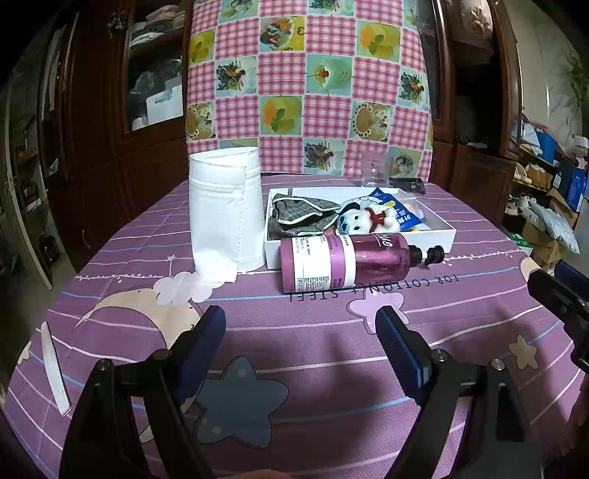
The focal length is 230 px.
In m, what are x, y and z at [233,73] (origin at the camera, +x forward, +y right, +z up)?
(0.460, -0.180, 0.470)

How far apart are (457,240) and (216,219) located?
14.74 inches

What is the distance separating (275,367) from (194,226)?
6.71 inches

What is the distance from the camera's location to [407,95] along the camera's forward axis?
1.528 feet

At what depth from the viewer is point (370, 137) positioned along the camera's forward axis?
0.567m

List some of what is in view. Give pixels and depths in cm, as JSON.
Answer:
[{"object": "purple-clothed counter", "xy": [294, 342], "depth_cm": 18.3}, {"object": "rolled white cloth", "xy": [224, 210], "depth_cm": 22.2}, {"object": "small plush toy", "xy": [364, 221], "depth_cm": 27.0}, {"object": "purple pump bottle", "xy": [345, 261], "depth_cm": 20.7}, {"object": "grey plaid cloth", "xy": [299, 219], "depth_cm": 24.2}, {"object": "white tray", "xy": [439, 235], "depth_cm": 26.8}]

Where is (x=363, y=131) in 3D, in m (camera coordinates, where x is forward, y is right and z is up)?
(0.556, 0.178, 0.323)

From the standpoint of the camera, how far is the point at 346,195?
0.430 meters

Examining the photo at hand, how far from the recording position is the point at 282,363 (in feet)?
0.542

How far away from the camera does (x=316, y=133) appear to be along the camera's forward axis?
1.866ft

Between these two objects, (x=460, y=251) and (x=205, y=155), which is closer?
(x=205, y=155)

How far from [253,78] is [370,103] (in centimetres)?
32.2

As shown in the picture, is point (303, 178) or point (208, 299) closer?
point (208, 299)

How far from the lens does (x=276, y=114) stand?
1.767ft

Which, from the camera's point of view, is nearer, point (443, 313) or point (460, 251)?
point (443, 313)

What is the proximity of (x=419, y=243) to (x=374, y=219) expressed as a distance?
0.243 feet

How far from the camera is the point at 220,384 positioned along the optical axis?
145 millimetres

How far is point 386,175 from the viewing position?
49.7 centimetres
